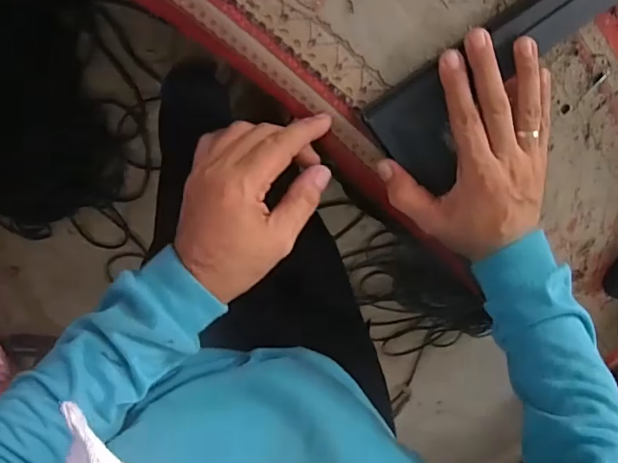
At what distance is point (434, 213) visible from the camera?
1.250 feet

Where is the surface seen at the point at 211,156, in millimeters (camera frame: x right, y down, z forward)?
(-66, -51, 355)

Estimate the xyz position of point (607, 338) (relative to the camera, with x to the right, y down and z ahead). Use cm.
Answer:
(37.3, 13.0, 57.8)

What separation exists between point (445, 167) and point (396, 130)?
0.149ft

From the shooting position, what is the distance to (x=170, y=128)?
3.282 ft

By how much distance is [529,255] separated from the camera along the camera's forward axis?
0.375 meters

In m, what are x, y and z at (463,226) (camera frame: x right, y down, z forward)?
(0.112, -0.004, 0.375)

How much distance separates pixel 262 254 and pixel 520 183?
0.188 metres

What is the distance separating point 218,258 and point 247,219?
3.3cm

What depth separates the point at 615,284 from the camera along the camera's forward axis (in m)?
0.496

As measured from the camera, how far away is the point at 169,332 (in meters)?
0.337

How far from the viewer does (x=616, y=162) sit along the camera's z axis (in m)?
0.426

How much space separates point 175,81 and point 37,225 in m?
0.588

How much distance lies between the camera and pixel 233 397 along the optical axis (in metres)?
0.401

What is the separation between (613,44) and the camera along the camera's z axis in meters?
0.359

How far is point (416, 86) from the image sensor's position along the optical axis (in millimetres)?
349
